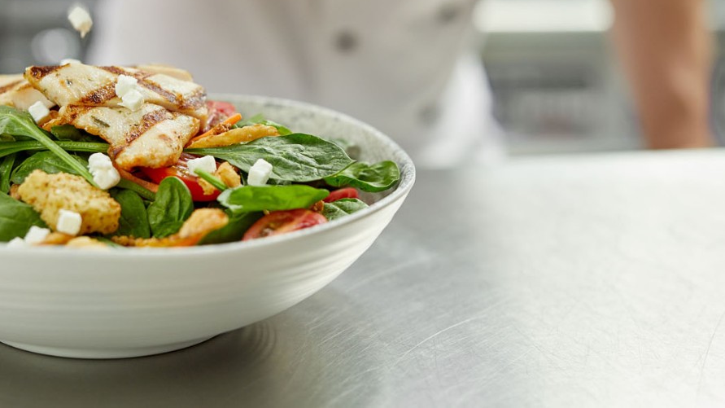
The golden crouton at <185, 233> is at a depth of 49.1cm.
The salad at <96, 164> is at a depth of 52.3cm.
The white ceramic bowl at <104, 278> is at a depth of 45.8cm.
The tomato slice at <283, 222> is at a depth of 51.2cm.
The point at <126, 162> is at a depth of 52.2cm.
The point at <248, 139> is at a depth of 57.0cm.
